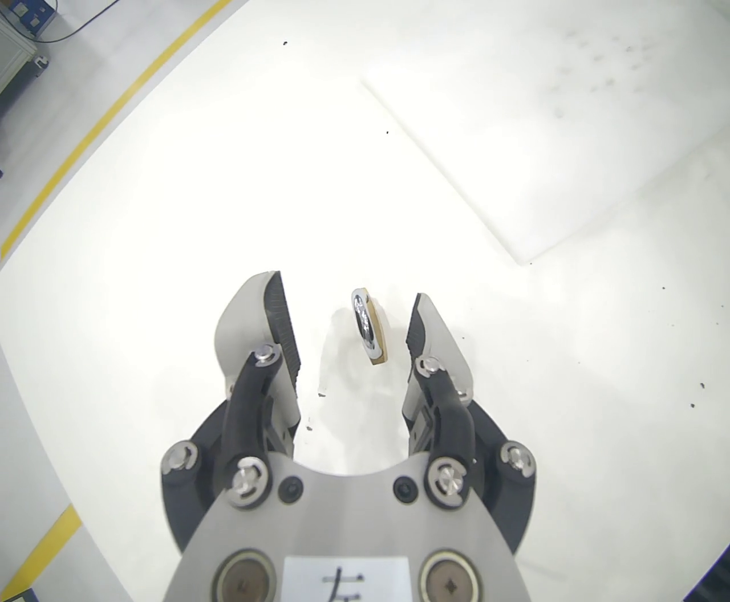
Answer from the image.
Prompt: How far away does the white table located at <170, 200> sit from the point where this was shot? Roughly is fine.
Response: ~23 centimetres.

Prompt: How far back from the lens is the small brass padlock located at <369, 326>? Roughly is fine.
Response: ~13 centimetres.

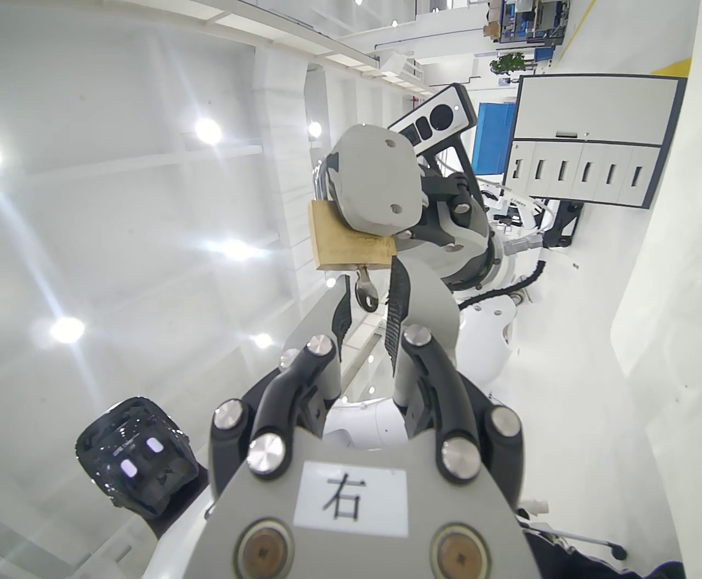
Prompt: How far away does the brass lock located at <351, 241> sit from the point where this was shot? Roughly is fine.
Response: ~14 centimetres.

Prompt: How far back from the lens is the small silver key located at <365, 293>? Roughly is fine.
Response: ~14 centimetres.

